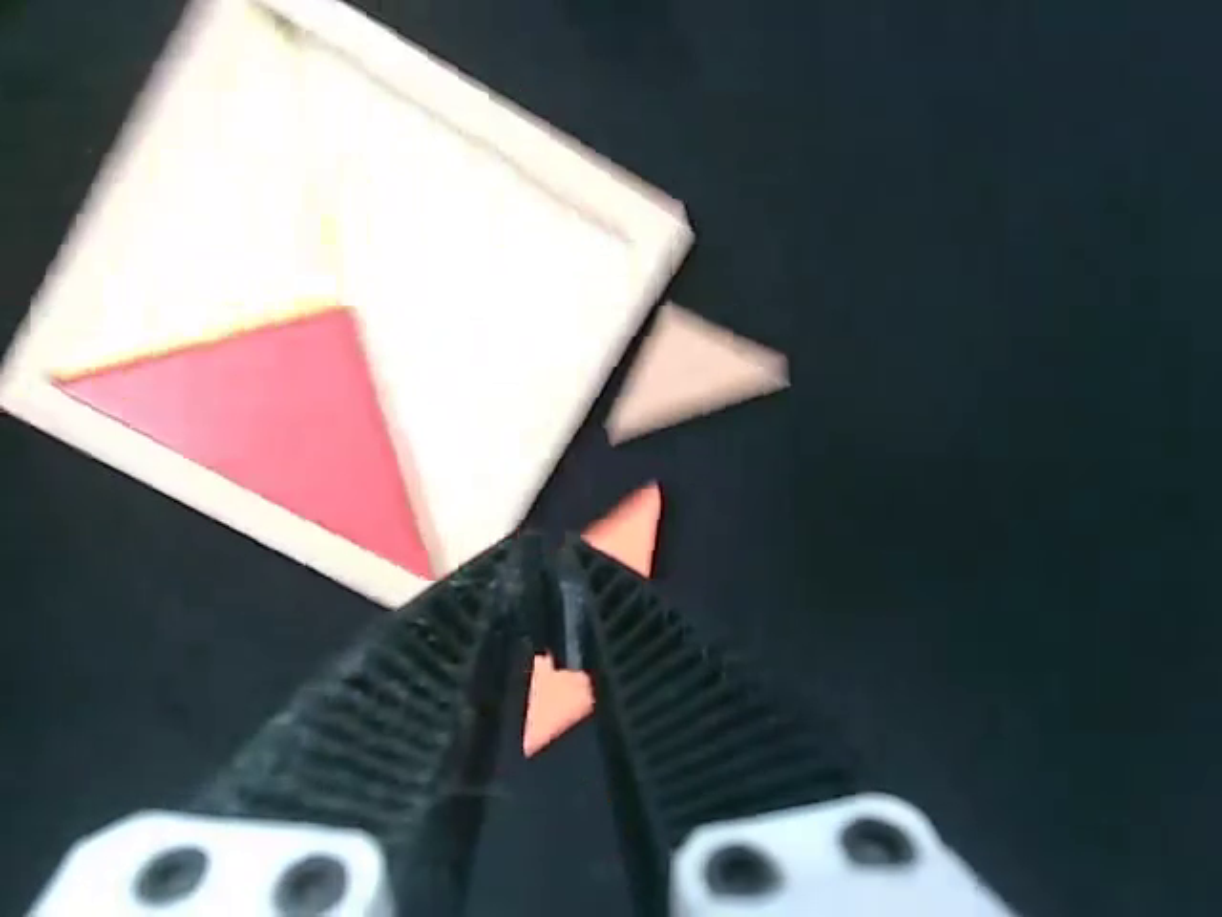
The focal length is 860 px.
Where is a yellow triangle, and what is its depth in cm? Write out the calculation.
Pixel: (694, 371)
Edges: (666, 303), (703, 414)
Apparent size = sqrt((703 - 666)^2 + (414 - 303)^2) = 117 px
Actual size: about 2.9 cm
Distance = focal length * actual size / apparent size = 860 * 2.9 / 117 = 21.3 cm
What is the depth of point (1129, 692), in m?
0.242
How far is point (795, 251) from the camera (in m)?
0.218
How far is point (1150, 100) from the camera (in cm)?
22.4
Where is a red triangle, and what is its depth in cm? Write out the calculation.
Pixel: (270, 405)
Edges: (242, 484), (333, 309)
Apparent size = sqrt((333 - 242)^2 + (484 - 309)^2) = 197 px
Actual size: about 4.6 cm
Distance = focal length * actual size / apparent size = 860 * 4.6 / 197 = 20.1 cm
